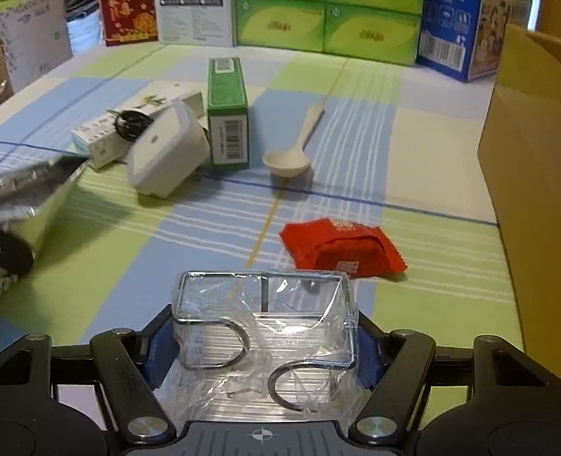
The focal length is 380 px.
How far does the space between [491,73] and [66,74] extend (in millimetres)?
645

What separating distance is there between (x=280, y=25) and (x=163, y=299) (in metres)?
0.448

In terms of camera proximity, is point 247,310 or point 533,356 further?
point 533,356

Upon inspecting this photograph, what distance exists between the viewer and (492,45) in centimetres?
46.6

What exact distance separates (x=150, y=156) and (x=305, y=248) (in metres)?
0.129

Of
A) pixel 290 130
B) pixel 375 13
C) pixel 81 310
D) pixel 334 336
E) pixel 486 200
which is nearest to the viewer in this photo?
pixel 334 336

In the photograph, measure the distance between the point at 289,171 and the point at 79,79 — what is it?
384 mm

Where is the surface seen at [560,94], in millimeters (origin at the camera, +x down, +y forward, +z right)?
(-71, 165, 154)

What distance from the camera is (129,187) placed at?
29.1cm

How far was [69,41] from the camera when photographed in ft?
3.851

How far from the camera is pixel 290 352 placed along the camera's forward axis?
0.391 ft

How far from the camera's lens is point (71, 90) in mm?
437

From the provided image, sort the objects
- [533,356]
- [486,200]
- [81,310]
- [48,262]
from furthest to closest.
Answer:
[486,200] > [48,262] > [81,310] > [533,356]

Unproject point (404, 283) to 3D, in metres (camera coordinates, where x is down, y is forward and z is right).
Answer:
(0.033, 0.223, 0.073)

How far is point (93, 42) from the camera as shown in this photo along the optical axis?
129.8cm

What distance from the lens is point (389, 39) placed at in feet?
1.573

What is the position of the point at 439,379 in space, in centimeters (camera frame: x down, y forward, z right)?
(3.7, 8.7, 4.0)

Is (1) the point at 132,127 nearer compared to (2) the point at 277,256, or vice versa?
(2) the point at 277,256

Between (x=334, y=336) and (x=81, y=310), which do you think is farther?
(x=81, y=310)

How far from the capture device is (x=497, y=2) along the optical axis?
1.365 ft

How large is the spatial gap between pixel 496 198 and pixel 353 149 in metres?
0.130

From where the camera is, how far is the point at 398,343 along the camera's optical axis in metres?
0.095

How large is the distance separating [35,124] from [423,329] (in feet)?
1.418
